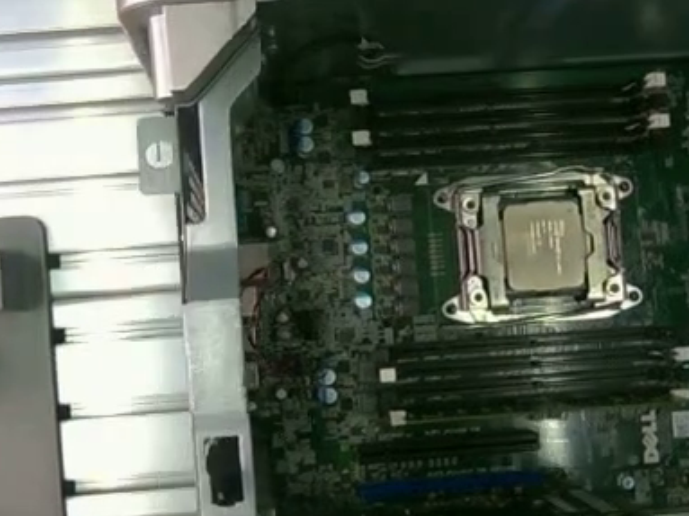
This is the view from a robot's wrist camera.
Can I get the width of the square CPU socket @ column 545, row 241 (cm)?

4.1 cm

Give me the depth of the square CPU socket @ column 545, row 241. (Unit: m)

0.354 m

